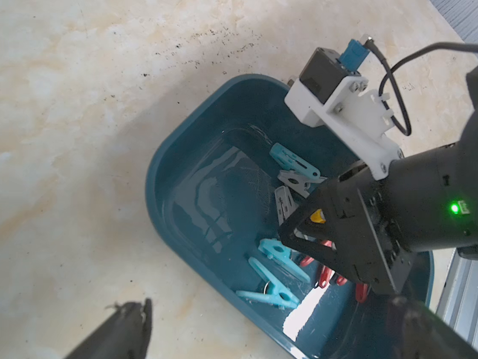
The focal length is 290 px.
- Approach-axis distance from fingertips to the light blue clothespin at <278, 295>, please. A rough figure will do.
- 4 in
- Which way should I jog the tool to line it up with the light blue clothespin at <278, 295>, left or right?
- right
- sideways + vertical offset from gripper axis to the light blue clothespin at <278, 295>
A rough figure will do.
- right 1 in, then down 5 in
